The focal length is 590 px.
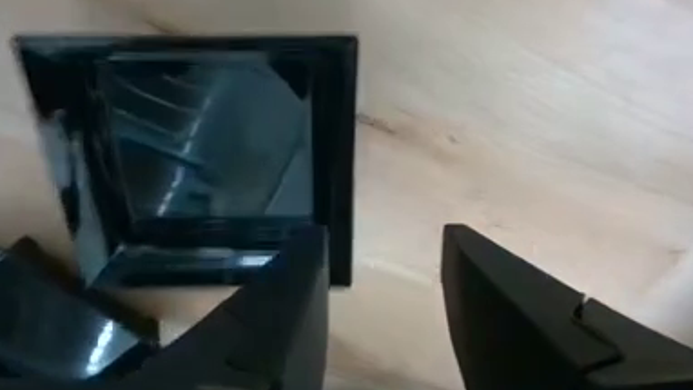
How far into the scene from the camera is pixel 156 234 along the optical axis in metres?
0.143

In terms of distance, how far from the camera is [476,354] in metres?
0.091

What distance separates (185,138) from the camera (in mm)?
127

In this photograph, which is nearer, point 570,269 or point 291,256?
point 291,256

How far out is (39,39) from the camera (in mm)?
119

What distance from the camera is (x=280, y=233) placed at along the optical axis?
0.471 ft

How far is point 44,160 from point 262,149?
0.053 m

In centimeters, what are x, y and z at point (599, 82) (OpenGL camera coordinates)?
(5.6, 2.5, -12.8)

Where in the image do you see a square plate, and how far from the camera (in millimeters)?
[200, 151], 129 millimeters

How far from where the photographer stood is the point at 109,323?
6.15 inches

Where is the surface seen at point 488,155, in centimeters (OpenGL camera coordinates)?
(3.3, 1.0, -13.9)

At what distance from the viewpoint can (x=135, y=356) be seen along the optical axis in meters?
0.161

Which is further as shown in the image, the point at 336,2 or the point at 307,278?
the point at 336,2

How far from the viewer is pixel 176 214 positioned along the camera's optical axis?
0.139m

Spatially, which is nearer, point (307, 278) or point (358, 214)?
point (307, 278)

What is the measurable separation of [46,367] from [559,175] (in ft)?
0.468
